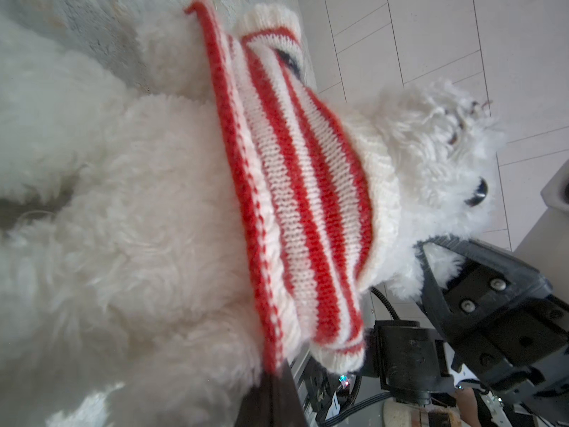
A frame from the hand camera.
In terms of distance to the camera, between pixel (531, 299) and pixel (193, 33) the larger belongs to pixel (531, 299).
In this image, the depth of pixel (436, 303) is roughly 16.4 cm.
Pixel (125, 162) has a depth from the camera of 8.3 cm.
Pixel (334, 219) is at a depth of 9.1 cm.
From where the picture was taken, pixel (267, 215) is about 7.9 cm away.
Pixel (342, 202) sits 9.2 cm from the camera.
